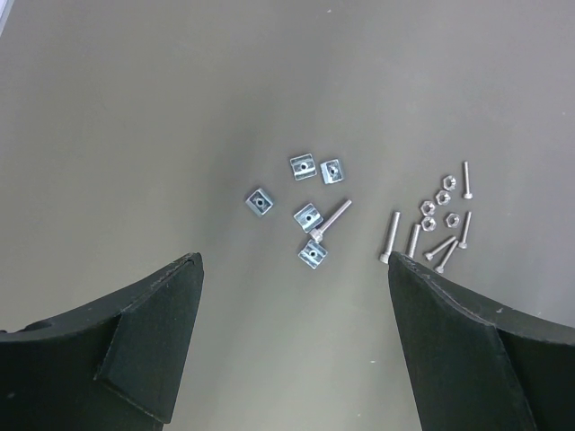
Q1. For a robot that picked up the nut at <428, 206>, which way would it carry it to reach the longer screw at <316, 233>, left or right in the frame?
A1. left

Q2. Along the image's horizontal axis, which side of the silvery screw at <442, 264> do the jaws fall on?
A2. left

